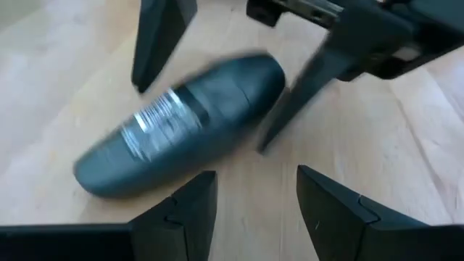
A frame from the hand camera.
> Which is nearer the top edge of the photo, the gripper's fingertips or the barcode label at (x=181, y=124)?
the barcode label at (x=181, y=124)
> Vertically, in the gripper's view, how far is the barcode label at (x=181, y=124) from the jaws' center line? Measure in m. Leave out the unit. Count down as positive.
-0.021
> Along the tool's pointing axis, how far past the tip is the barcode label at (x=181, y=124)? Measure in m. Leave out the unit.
0.009
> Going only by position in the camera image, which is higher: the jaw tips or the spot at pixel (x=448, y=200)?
the jaw tips
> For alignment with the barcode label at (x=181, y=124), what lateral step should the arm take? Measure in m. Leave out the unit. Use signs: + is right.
-0.035
